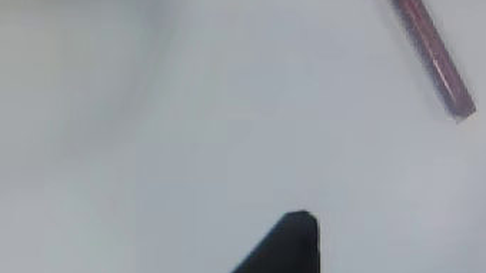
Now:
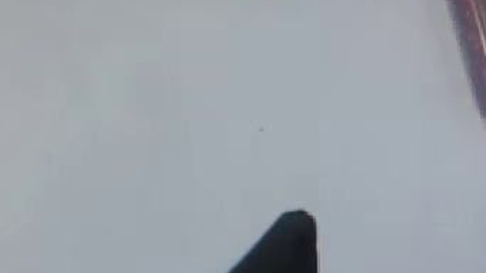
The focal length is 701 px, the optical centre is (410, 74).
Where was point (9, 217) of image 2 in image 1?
[153, 256]
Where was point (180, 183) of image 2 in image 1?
[266, 206]
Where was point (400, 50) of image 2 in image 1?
[393, 86]
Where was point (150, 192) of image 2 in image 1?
[247, 217]
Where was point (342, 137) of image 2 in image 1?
[367, 152]
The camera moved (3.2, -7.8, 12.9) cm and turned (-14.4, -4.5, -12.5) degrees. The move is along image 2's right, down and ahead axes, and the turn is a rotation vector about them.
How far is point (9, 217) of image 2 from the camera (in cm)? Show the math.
Match in image 1: (153, 256)
Lens distortion: small
Without the rotation = (153, 256) rotated by (14.4, 4.5, 12.5) degrees = (206, 24)
Disparity in x = 206 - 9 = 197 px
Pixels from centre = 206 - 410 = -204 px
Depth = (focal length * move right - pixels from centre * move ahead) / disparity = (701 * 3.2 - (-204) * 12.9) / 197 = (2243.2 - (-2631.6)) / 197 = 4874.8 / 197 = 24.7 cm
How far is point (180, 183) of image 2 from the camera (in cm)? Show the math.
Match in image 1: (266, 206)
Lens distortion: small
Without the rotation = (266, 206) rotated by (14.4, 4.5, 12.5) degrees = (318, 1)
Disparity in y = 1 - 183 = -182 px
Pixels from centre = 1 - 74 = -73 px
Depth = (focal length * move down - pixels from centre * move ahead) / disparity = (701 * (-7.8) - (-73) * 12.9) / (-182) = (-5467.8 - (-941.7)) / (-182) = -4526.1 / (-182) = 24.9 cm
